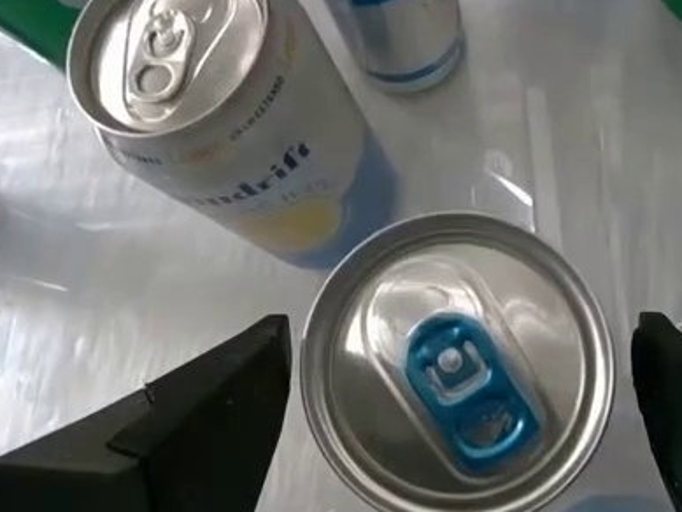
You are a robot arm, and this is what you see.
what depth is the Spindrift can at 207,85 at
a: 9.7 centimetres
b: 4.8 centimetres
c: 13.8 centimetres
d: 6.8 centimetres
c

what depth is the spot at pixel 660,449 at
a: 4.9 centimetres
b: 8.9 centimetres
b

what depth is the spot at pixel 602,370 at
a: 4.9 centimetres
b: 9.0 centimetres
c: 29.8 centimetres
d: 16.4 centimetres
b

what depth is the spot at pixel 335,127 at
a: 11.5 centimetres
b: 8.0 centimetres
c: 23.6 centimetres
d: 16.5 centimetres
d

